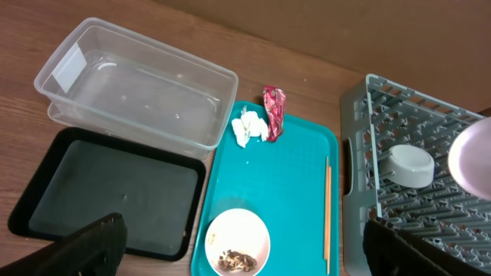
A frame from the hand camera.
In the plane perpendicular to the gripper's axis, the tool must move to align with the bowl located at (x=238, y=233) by 16 mm left and 304 mm down.
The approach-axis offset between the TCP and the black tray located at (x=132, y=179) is 318 mm.
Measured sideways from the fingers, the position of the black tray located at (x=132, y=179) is 217 mm left.
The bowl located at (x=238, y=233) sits 481 mm from the camera.
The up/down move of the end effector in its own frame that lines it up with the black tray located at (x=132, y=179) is 206 mm down.
